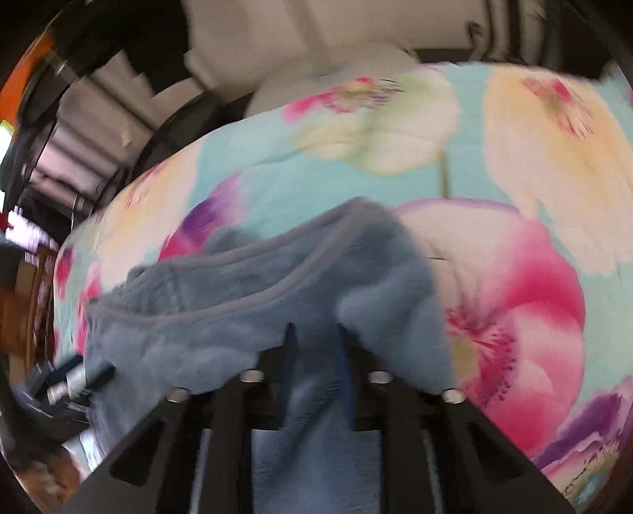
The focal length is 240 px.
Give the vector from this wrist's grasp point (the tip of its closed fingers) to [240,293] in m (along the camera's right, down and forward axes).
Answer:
(-0.048, -0.021, 0.013)

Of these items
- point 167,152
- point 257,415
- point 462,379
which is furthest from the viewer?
point 167,152

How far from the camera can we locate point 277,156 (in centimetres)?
19.1

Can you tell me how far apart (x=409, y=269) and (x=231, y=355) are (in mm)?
107

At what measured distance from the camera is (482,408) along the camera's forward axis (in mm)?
102

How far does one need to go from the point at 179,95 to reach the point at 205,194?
0.608m

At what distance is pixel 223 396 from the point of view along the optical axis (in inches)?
2.58

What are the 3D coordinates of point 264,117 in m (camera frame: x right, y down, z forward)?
(-0.056, -0.156, 0.214)

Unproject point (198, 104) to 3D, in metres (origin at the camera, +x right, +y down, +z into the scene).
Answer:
(-0.323, -0.440, 0.489)

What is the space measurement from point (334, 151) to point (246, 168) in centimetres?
8.4

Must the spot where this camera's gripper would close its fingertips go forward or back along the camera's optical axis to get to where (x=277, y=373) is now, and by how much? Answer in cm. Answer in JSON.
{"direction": "back", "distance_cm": 4.8}

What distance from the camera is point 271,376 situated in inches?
3.13

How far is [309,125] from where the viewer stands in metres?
0.185

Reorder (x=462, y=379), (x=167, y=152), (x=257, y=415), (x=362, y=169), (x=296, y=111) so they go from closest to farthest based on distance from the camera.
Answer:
(x=257, y=415) < (x=462, y=379) < (x=362, y=169) < (x=296, y=111) < (x=167, y=152)

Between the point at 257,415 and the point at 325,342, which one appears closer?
the point at 257,415

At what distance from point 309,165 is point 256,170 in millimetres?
52

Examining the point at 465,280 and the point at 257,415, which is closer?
the point at 257,415

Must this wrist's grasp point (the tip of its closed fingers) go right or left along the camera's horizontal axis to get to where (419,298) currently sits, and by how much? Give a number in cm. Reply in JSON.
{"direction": "right", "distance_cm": 4.2}

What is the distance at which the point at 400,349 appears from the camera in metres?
0.098

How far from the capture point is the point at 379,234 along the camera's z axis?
0.341 ft

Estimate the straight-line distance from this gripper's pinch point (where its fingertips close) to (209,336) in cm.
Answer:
6.8

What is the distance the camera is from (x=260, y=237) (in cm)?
18.1

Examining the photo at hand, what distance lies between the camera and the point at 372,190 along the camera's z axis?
156 millimetres

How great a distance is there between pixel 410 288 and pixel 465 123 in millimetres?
143

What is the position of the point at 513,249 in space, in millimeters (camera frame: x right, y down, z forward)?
(122, -12, 116)

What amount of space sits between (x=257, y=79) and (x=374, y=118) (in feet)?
1.839

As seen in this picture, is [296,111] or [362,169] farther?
[296,111]
